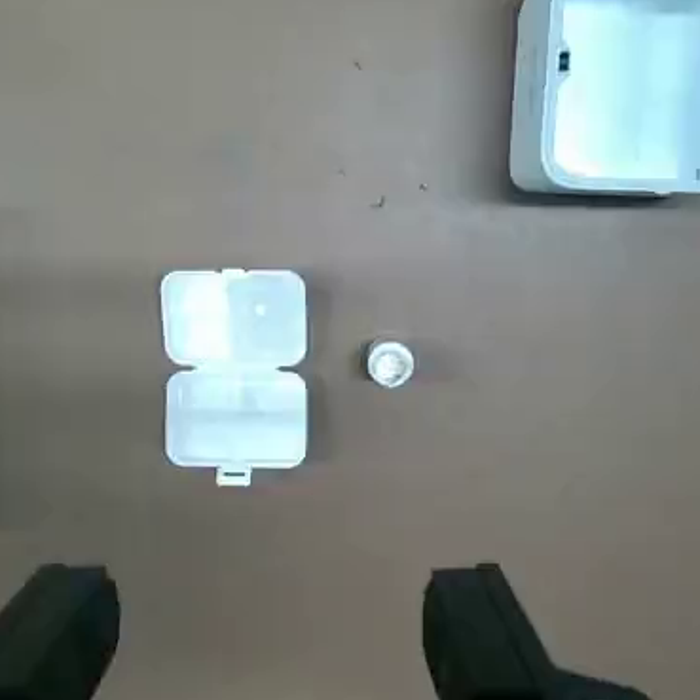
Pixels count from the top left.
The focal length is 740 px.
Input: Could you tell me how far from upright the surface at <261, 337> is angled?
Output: 81 deg.
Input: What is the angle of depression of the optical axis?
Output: 80 deg.
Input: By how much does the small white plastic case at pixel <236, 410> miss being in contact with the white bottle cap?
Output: 4.8 cm.
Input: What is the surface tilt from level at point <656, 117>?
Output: 2 deg.
